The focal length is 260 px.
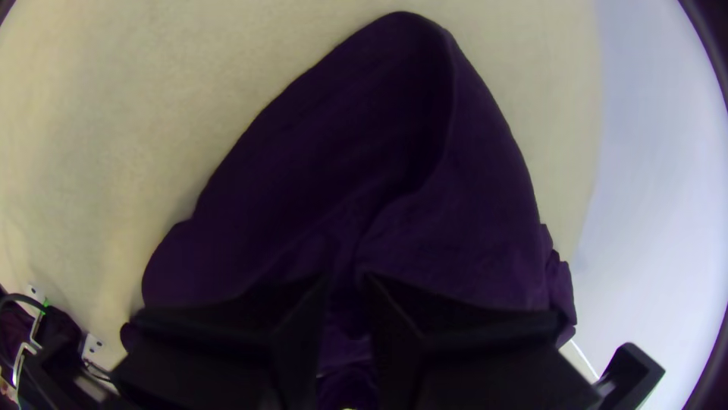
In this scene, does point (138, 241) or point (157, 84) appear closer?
point (157, 84)

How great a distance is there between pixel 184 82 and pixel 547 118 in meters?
0.266

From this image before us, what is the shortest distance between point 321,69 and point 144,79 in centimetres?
8.9

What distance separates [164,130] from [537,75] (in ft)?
0.829

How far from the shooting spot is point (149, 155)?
0.106 meters

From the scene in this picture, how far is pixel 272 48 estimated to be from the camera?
10.0 centimetres

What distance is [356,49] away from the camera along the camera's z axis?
109mm

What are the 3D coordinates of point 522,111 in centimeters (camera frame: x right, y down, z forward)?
(13.7, -7.7, 15.8)

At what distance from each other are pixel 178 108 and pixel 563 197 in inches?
15.31

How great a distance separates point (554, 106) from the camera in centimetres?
16.6

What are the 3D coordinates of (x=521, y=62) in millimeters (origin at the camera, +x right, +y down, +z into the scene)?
(127, -106, 135)

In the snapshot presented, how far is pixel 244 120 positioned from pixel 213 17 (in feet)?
0.181

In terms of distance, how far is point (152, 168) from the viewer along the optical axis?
0.111 m

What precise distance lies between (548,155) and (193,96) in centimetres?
28.6

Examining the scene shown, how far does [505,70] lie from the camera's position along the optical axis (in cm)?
13.6

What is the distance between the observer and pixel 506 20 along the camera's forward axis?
11.5 cm

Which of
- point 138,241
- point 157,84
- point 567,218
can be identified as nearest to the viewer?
point 157,84

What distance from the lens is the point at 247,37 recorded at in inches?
3.68

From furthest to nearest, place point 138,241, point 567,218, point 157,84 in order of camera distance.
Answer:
1. point 567,218
2. point 138,241
3. point 157,84

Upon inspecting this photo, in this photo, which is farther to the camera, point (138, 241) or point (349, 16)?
point (138, 241)

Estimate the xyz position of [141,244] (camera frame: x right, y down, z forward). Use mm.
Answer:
(-132, 23, 130)

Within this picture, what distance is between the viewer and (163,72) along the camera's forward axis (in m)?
0.088

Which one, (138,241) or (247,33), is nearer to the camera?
(247,33)
